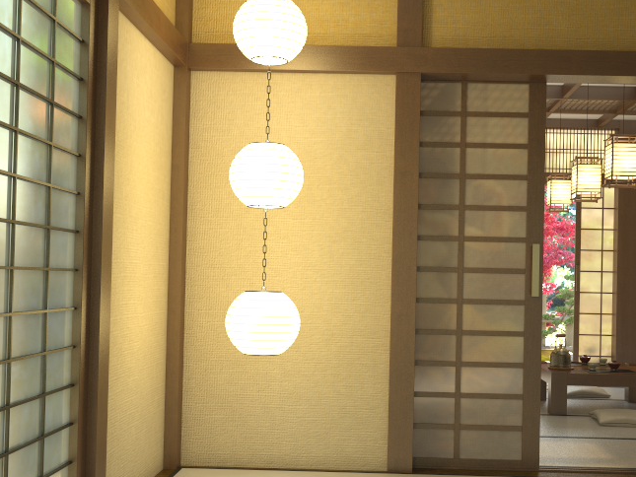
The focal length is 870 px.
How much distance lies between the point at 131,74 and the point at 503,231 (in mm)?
2227

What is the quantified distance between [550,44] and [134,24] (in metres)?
2.29

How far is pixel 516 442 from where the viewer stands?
16.2 feet

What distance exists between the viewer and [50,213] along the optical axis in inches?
126

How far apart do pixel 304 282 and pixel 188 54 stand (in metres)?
1.43

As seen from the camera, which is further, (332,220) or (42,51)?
(332,220)

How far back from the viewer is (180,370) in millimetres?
4899

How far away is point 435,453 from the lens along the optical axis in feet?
16.3

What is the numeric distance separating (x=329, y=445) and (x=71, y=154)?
7.56ft

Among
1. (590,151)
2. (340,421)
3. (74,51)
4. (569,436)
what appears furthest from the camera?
(590,151)

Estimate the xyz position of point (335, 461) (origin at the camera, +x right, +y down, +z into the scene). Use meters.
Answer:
(0.10, 1.25, 4.87)

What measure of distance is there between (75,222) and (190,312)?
158 centimetres

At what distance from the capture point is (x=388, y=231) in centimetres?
491

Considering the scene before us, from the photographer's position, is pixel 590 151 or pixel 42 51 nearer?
pixel 42 51

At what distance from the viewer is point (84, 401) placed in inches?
139

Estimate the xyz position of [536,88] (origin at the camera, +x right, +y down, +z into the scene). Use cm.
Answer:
(126, -87, 501)

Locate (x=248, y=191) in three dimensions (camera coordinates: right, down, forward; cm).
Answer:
(-32, -22, 416)

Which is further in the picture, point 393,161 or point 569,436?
point 569,436

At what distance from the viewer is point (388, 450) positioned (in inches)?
189

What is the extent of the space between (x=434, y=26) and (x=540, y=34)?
1.97ft

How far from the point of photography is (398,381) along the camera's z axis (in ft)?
15.8

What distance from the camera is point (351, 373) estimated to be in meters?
4.88

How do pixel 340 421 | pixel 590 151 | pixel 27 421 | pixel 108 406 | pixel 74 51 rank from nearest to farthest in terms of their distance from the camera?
pixel 27 421 < pixel 74 51 < pixel 108 406 < pixel 340 421 < pixel 590 151
